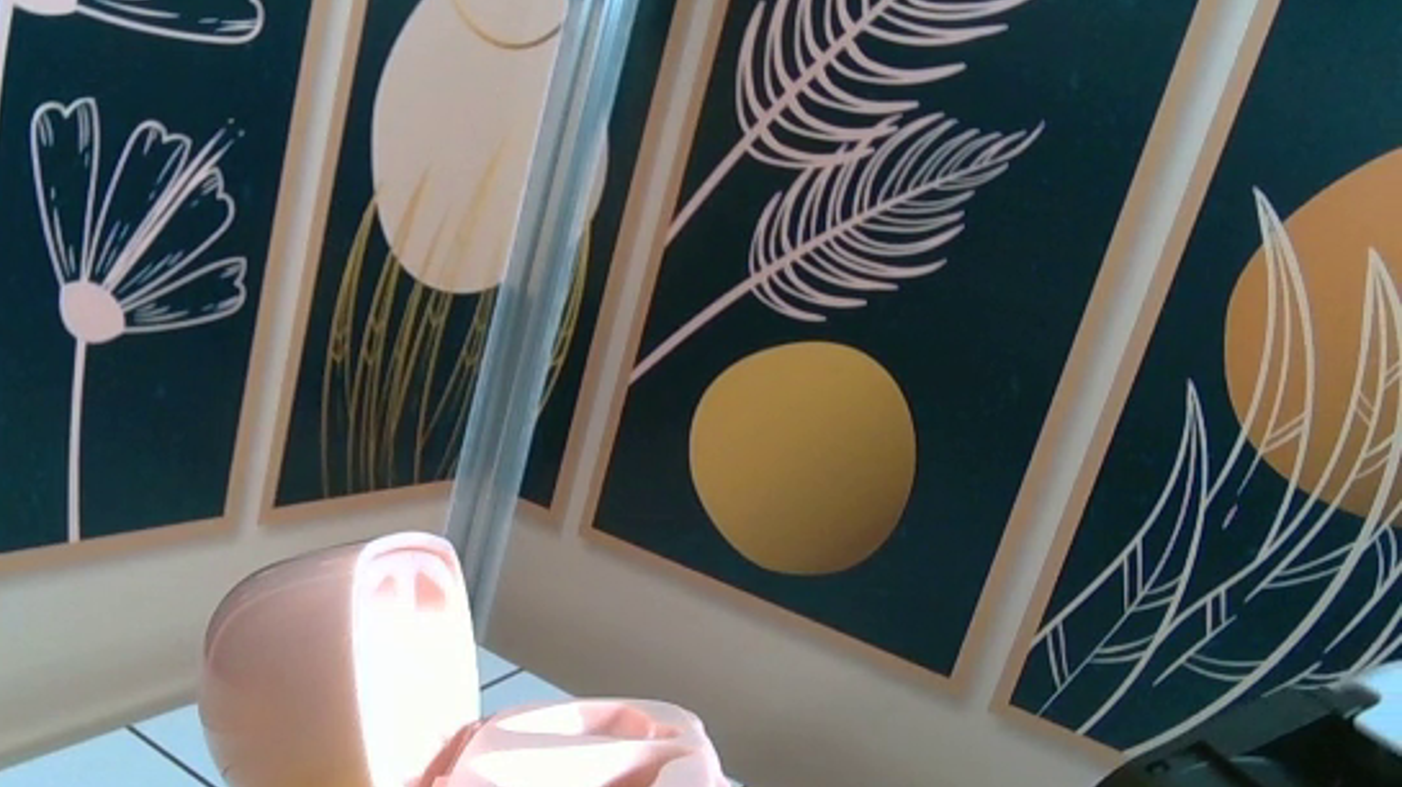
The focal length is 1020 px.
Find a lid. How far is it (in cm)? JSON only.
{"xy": [340, 693], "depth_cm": 6.9}
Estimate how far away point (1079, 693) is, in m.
0.68
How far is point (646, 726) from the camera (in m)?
0.08
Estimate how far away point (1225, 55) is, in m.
0.61
